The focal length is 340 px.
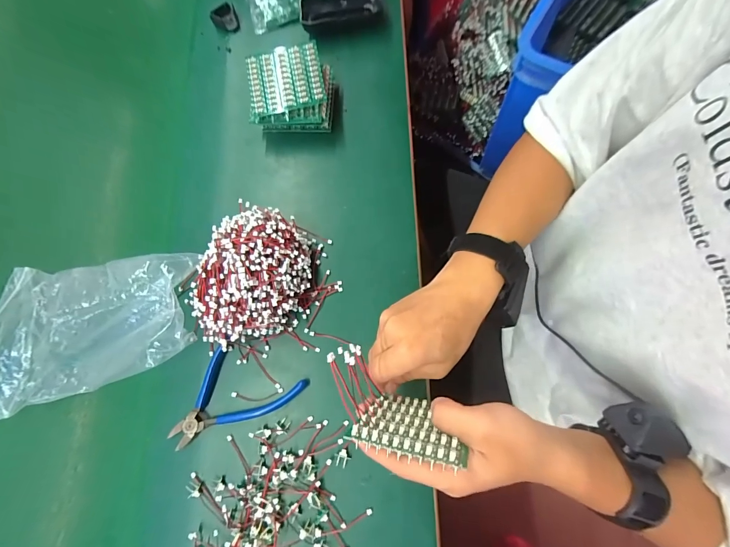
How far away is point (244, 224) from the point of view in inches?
13.73

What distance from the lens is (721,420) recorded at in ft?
0.72

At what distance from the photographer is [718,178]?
195mm

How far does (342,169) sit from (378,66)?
0.16 m

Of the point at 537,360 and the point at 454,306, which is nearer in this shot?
the point at 454,306

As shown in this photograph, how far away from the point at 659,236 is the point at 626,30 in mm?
171

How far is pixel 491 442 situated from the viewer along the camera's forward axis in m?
0.23

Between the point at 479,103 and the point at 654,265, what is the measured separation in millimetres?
645

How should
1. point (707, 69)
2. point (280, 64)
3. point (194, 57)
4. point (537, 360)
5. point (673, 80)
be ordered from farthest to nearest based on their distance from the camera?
point (194, 57)
point (537, 360)
point (280, 64)
point (673, 80)
point (707, 69)

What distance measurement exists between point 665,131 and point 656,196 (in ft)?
0.14

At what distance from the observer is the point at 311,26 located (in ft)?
1.52

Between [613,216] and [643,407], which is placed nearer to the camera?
[643,407]

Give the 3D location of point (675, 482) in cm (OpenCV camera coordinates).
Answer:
(25.8, 17.4, 28.2)

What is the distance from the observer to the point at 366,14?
46.1 centimetres

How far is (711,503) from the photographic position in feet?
0.86

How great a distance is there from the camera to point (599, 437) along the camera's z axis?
0.916ft

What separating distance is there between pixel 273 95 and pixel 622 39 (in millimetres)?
341

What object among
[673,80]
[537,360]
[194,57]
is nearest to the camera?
[673,80]

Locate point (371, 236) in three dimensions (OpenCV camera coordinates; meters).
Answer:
(0.008, -0.046, 0.412)

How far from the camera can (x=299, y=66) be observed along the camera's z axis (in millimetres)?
401

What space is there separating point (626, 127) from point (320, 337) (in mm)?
336

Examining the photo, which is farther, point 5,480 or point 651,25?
point 5,480

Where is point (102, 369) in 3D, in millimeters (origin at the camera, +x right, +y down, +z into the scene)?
(-284, 104, 367)
